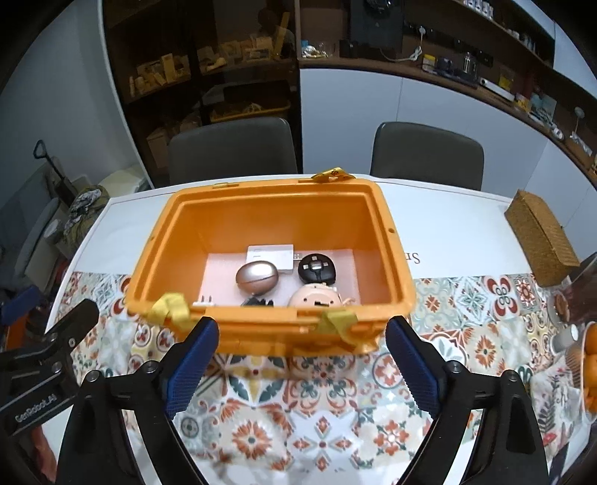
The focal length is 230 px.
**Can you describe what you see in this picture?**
An orange bin holding a few small items sits on a white table with a patterned tile-style cover, with black robot arms in the foreground and chairs, shelves and cabinets behind.

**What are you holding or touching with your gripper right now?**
Nothing that I can see.

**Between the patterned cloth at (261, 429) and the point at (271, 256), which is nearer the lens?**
Should be the patterned cloth.

